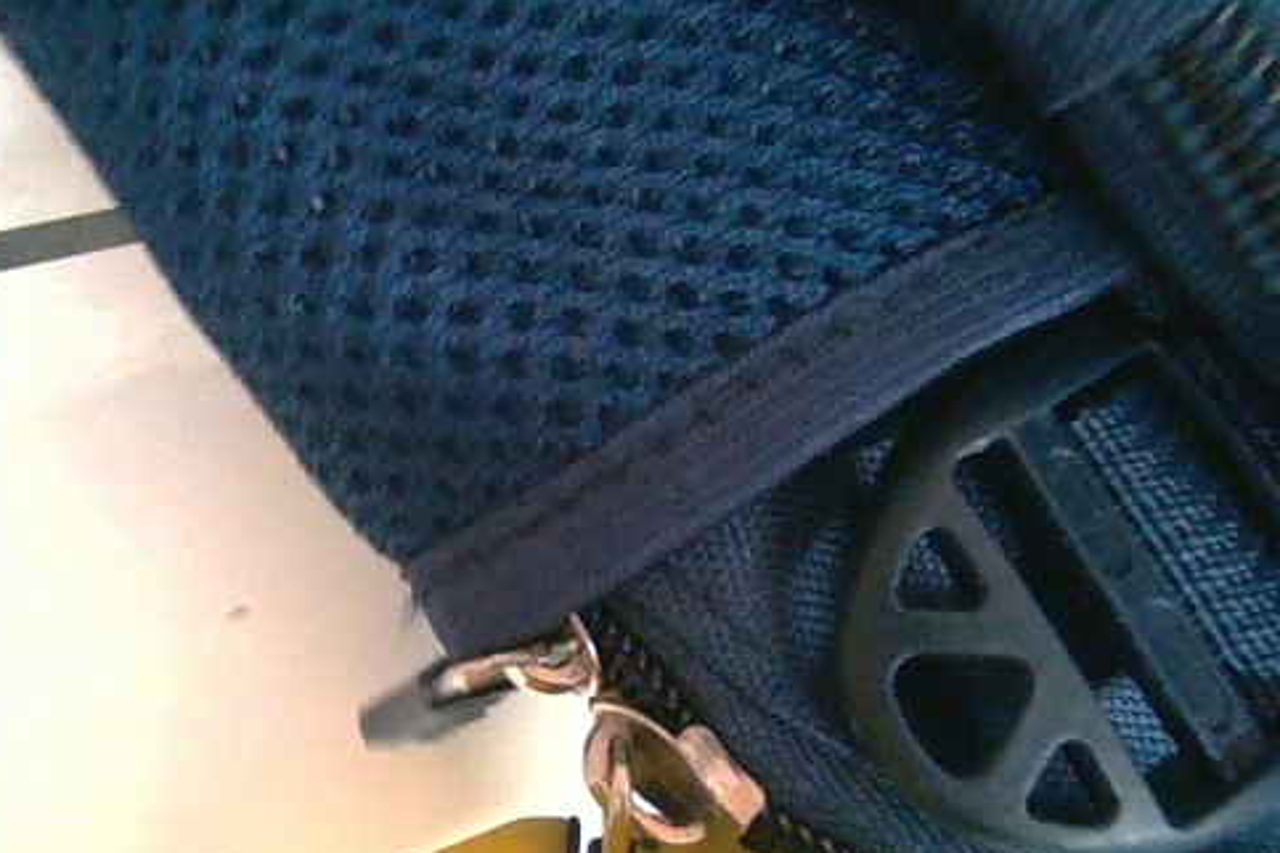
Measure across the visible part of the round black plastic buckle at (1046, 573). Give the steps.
Real span ≈ 3.5 cm
Endpoints: (949, 415), (1212, 841)
Apparent span = sqrt((1212 - 949)^2 + (841 - 415)^2) = 501 px
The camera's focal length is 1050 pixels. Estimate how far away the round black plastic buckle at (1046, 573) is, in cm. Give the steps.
Distance = focal length * real span / apparent span = 1050 * 3.5 / 501 = 7.3 cm
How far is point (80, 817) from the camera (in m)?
0.109
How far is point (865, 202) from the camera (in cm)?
7.7
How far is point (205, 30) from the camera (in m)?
0.076
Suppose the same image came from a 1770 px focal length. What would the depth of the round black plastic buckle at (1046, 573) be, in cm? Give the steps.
Distance = focal length * real span / apparent span = 1770 * 3.5 / 501 = 12.4 cm
